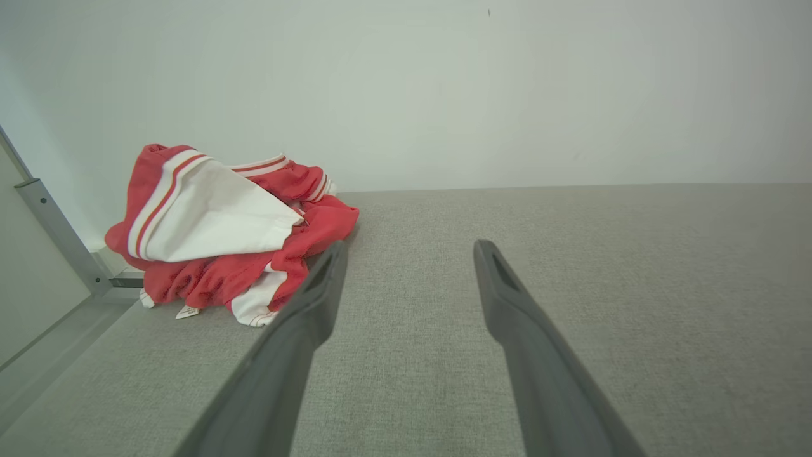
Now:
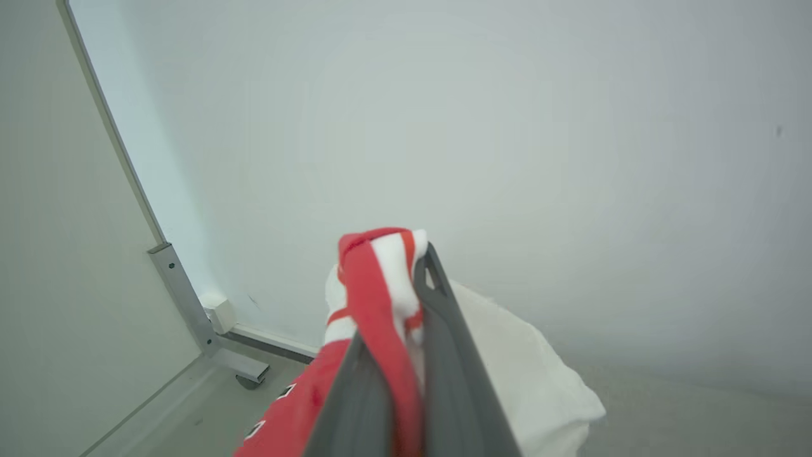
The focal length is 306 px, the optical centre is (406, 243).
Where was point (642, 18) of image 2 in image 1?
out of view
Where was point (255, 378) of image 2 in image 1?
hidden
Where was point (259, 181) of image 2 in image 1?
[122, 98]
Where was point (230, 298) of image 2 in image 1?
hidden
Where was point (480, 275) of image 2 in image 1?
[327, 152]
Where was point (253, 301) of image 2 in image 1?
hidden
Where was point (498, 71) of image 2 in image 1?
out of view
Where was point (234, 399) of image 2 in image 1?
hidden
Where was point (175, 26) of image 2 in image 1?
out of view
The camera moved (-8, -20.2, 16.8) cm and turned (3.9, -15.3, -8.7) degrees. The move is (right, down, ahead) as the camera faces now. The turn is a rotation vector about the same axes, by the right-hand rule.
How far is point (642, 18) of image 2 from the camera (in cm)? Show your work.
In image 1: out of view, so can't triangulate
Depth ≈ 30.4 cm
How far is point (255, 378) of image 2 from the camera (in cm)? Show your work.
In image 1: hidden, so can't triangulate
Depth ≈ 69.1 cm
